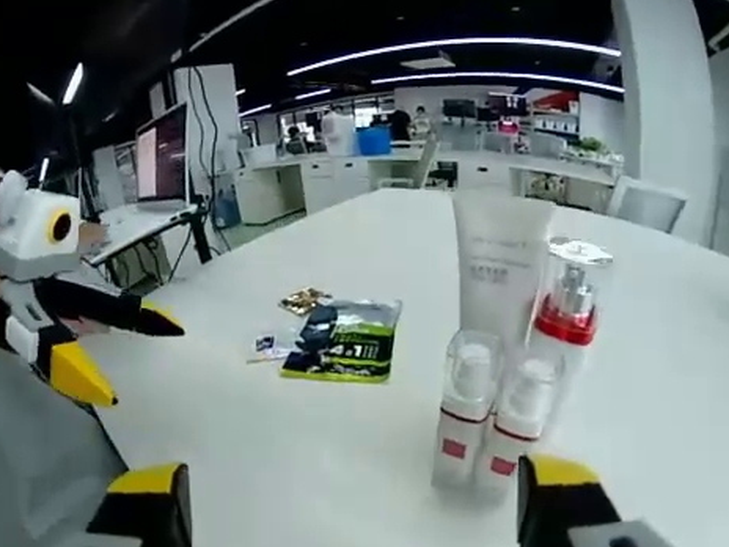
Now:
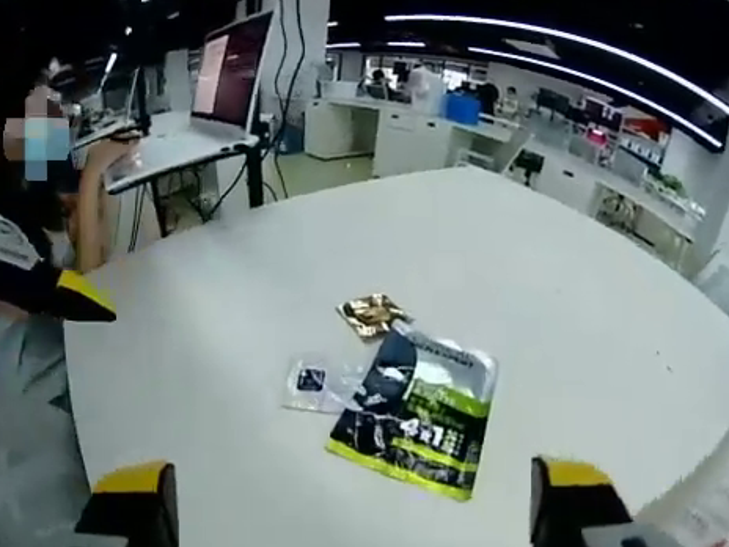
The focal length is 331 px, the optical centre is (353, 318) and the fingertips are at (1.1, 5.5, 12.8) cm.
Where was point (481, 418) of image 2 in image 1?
[389, 335]
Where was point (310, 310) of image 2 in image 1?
[257, 310]
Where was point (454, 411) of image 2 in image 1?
[368, 335]
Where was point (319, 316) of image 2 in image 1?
[264, 311]
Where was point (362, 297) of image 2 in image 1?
[295, 293]
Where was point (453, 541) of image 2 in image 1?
[381, 407]
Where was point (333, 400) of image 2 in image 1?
[281, 351]
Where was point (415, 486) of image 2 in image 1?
[347, 381]
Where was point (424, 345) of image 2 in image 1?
[343, 306]
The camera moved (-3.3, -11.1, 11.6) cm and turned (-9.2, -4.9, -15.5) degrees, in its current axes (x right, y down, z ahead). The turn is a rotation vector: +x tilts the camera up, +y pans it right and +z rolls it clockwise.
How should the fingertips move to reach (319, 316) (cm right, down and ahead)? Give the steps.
Same point in image 1: (264, 311)
Lens distortion: small
Without the rotation = (264, 311) rotated by (9.2, 4.9, 15.5) degrees = (304, 238)
Disparity in y = 238 - 316 = -78 px
Pixels from centre = 238 - 318 = -80 px
Depth = (focal length · move down - pixels from centre · move ahead) / disparity = (331 · (-11.1) - (-80) · 11.6) / (-78) = (-3674.1 - (-928)) / (-78) = -2746.1 / (-78) = 35.2 cm
Right of the camera = (x - centre x) · depth / focal length = (319 - 353) · 35.2 / 331 = -3.6 cm
Down from the camera = (y - centre y) · depth / focal length = (316 - 318) · 35.2 / 331 = -0.2 cm
Offset = (right, down, depth) - fingertips = (-3.6, -0.2, 35.2) - (1.1, 5.5, 12.8) = (-4.7, -5.7, 22.4) cm
Between the fingers? no
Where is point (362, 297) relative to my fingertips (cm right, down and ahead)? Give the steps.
Same point in image 1: (295, 293)
Lens distortion: small
Without the rotation = (295, 293) rotated by (9.2, 4.9, 15.5) degrees = (338, 228)
Disparity in y = 228 - 297 = -69 px
Pixels from centre = 228 - 318 = -90 px
Depth = (focal length · move down - pixels from centre · move ahead) / disparity = (331 · (-11.1) - (-90) · 11.6) / (-69) = (-3674.1 - (-1044)) / (-69) = -2630.1 / (-69) = 38.1 cm
Right of the camera = (x - centre x) · depth / focal length = (362 - 353) · 38.1 / 331 = 1.0 cm
Down from the camera = (y - centre y) · depth / focal length = (297 - 318) · 38.1 / 331 = -2.4 cm
Offset = (right, down, depth) - fingertips = (1.0, -2.4, 38.1) - (1.1, 5.5, 12.8) = (-0.1, -7.9, 25.3) cm
Between the fingers? no
